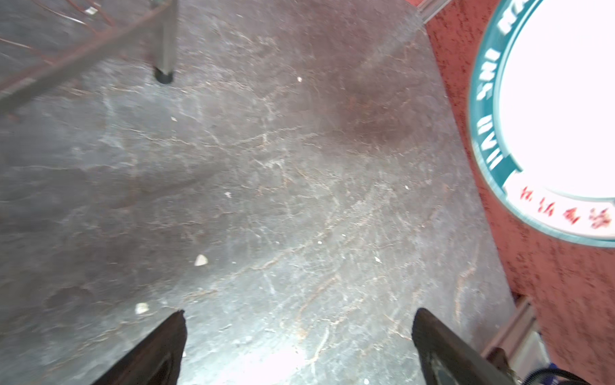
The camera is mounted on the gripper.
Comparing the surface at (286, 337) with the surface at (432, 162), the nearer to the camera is the surface at (286, 337).
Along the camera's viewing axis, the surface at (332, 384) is 0.23 m out.
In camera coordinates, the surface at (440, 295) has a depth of 0.36 m.
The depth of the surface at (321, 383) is 0.22 m.
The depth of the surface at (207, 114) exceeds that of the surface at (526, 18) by 0.09 m.
